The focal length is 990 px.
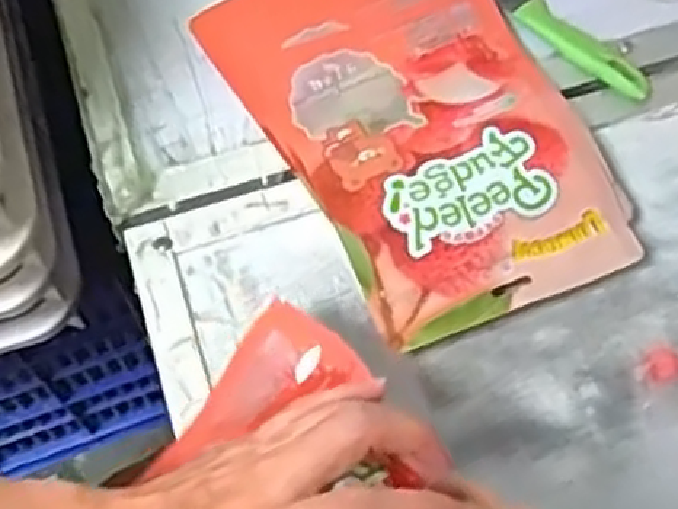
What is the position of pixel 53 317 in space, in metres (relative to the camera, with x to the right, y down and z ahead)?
(-0.220, 0.049, 0.770)

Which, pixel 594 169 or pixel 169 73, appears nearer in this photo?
pixel 594 169

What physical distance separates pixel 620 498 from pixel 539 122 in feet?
0.72

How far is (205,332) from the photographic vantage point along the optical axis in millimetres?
570

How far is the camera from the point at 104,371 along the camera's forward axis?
3.370 feet

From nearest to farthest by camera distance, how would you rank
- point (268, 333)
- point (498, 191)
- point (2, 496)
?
point (2, 496) < point (268, 333) < point (498, 191)

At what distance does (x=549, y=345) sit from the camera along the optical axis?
0.56 m

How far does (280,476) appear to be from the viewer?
15.48 inches

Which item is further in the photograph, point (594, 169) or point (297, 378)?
point (594, 169)

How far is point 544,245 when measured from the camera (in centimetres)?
55.6

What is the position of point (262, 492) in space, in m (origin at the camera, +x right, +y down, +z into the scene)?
(-0.030, 0.094, 0.392)

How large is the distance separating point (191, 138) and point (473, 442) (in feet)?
0.86

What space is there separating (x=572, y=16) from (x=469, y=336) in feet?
0.79

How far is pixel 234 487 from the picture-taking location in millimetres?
397

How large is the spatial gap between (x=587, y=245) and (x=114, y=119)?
0.990 feet

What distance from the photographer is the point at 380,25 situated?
63.8 centimetres

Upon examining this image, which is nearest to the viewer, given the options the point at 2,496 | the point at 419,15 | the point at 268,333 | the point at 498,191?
the point at 2,496

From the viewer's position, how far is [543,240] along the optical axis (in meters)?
0.56

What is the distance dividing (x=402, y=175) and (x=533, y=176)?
0.07 m

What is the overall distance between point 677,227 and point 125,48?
36.6cm

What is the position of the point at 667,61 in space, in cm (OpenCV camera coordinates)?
(21.2, -12.4, 63.8)

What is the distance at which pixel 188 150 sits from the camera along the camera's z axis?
25.01 inches
